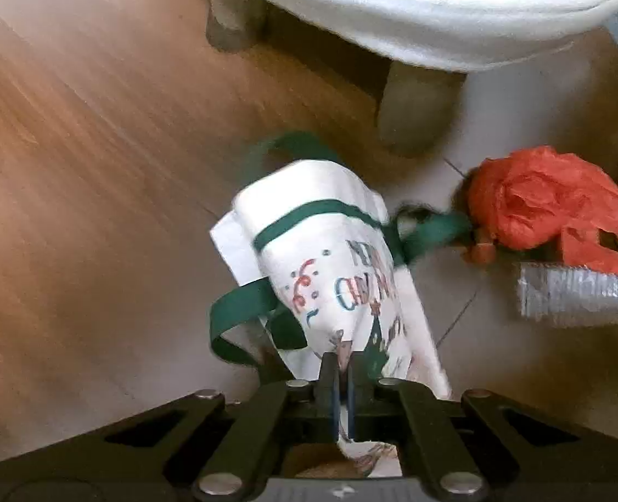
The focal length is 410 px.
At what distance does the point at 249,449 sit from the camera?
0.225 ft

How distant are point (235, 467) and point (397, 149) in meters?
0.275

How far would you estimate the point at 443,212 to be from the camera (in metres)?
0.302

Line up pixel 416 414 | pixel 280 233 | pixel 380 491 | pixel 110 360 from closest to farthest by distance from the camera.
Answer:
pixel 380 491 → pixel 416 414 → pixel 280 233 → pixel 110 360

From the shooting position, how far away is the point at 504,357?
0.292m

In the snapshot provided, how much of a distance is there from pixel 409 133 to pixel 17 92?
37.0cm

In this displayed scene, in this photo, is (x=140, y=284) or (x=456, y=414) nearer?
(x=456, y=414)

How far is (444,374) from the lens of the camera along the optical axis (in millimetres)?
288

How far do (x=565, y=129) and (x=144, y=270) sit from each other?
1.249 feet

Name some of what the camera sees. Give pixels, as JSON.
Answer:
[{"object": "bag", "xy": [323, 256]}]

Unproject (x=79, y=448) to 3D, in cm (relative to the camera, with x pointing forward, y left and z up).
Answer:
(6.3, 4.5, -3.7)

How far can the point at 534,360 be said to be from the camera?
29.3 centimetres

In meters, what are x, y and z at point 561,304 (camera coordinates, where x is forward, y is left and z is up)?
(0.261, -0.186, -0.039)

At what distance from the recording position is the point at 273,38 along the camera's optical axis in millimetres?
315

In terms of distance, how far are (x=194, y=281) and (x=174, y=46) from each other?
203 millimetres

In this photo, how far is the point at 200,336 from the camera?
0.951 feet

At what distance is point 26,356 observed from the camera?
0.283 m

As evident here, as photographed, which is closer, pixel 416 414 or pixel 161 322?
pixel 416 414
